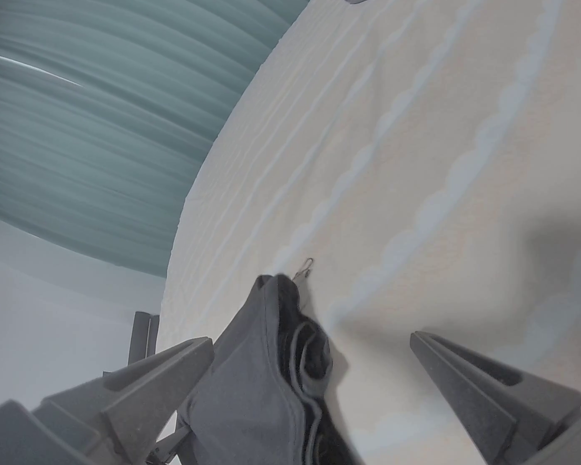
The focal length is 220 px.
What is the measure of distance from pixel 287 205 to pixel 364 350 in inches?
6.21

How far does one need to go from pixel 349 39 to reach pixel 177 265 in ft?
2.64

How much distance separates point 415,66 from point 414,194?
0.398 ft

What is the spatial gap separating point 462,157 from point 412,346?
102 mm

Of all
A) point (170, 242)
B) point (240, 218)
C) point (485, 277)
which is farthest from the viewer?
point (170, 242)

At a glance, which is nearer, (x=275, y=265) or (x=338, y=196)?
(x=338, y=196)

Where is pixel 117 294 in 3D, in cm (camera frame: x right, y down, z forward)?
(-173.0, 61.0, 180.0)

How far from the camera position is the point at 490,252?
72 millimetres

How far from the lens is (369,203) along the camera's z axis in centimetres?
13.9

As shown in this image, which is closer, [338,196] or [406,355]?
[406,355]

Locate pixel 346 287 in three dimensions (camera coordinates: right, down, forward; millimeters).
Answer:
(36, 35, 133)

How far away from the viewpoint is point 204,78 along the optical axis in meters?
1.18

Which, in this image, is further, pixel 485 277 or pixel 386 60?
pixel 386 60

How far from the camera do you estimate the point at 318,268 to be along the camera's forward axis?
15.9 centimetres

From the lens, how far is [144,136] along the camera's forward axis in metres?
1.31

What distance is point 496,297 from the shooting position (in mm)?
64

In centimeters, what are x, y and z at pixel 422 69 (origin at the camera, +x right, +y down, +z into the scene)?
(10.2, -13.0, 12.8)

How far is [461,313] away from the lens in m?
0.07

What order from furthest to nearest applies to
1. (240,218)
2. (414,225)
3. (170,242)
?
(170,242), (240,218), (414,225)

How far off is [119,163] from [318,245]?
187.7 centimetres

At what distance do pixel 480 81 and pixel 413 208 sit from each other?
0.319 feet

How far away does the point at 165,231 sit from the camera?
188.4 centimetres

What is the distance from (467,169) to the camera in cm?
8.9
